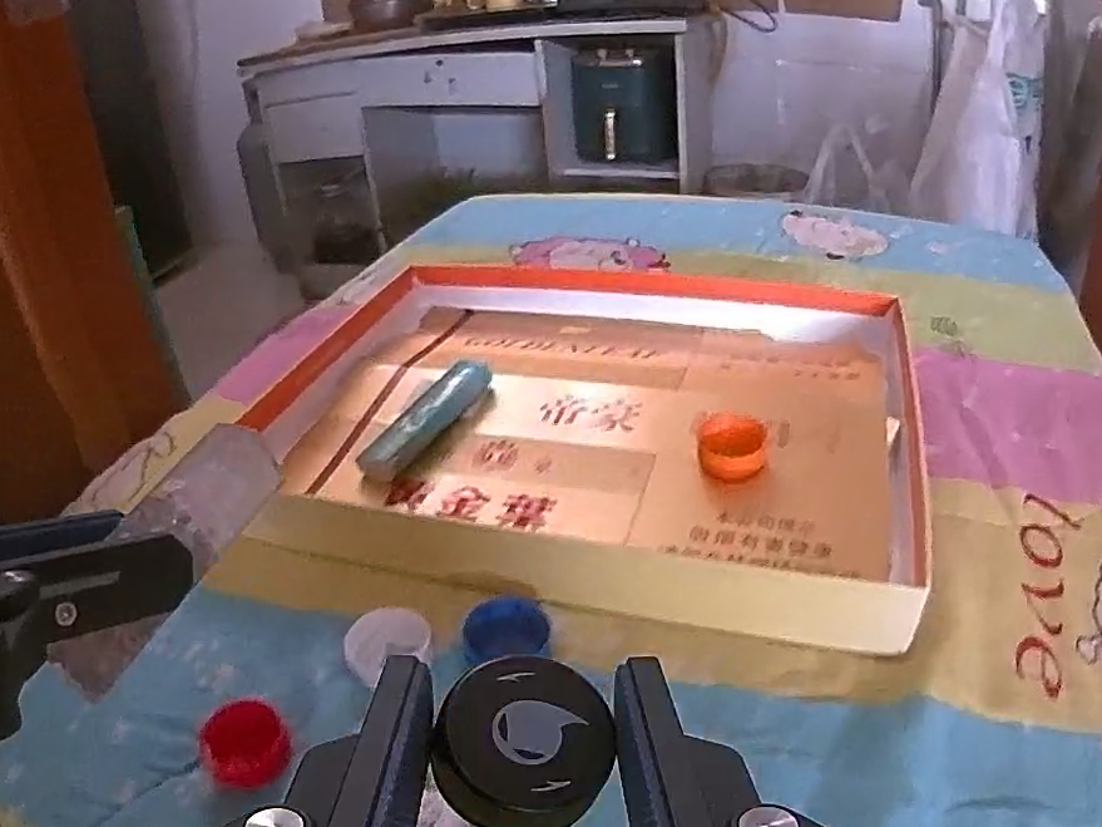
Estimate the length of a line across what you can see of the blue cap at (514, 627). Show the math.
Physical span ≈ 3.1 cm
Opposite edges: (461, 634), (550, 623)
Span in the image = √((550 - 461)² + (634 - 623)²) = 90 px
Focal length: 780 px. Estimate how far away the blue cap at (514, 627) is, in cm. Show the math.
Depth = focal length · physical span / span in the image = 780 · 3.1 / 90 = 26.9 cm
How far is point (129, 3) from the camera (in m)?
2.152
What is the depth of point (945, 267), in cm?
49.7
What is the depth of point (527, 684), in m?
0.120
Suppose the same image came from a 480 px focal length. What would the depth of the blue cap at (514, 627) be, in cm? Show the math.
Depth = focal length · physical span / span in the image = 480 · 3.1 / 90 = 16.5 cm
